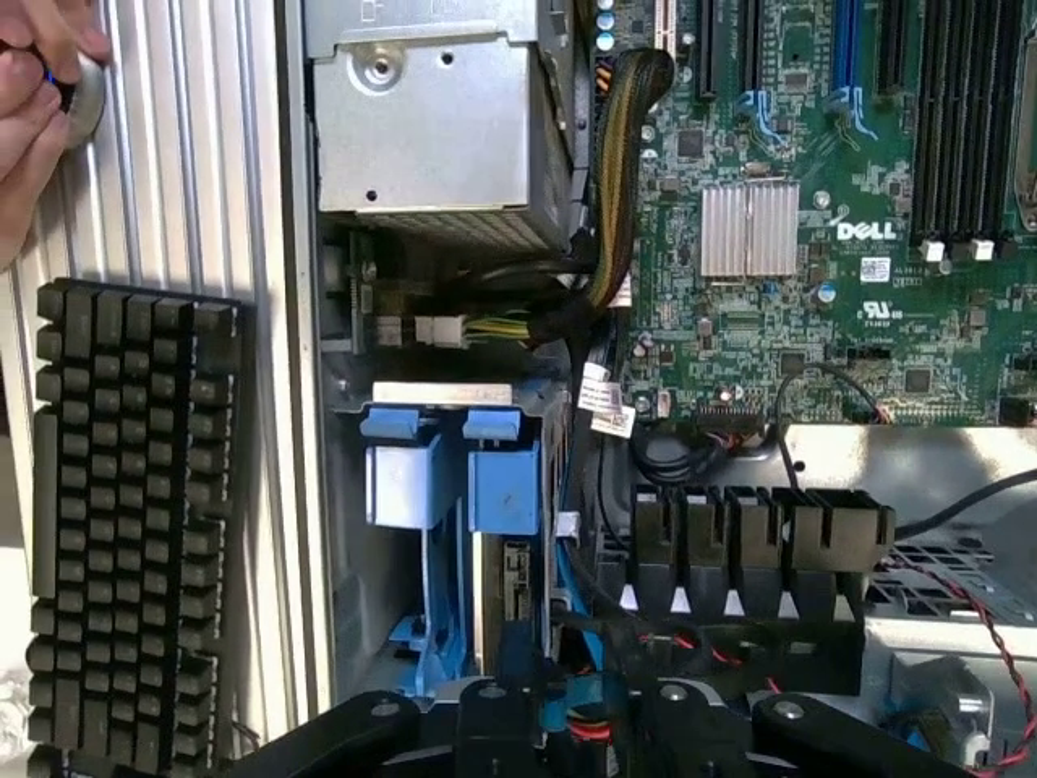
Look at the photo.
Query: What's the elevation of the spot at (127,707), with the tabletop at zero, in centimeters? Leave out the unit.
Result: 4.1
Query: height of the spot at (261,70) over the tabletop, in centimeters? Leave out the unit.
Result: 0.0
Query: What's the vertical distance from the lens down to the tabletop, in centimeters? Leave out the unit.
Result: 34.1
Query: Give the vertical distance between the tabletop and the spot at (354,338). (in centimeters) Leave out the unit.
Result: 14.4
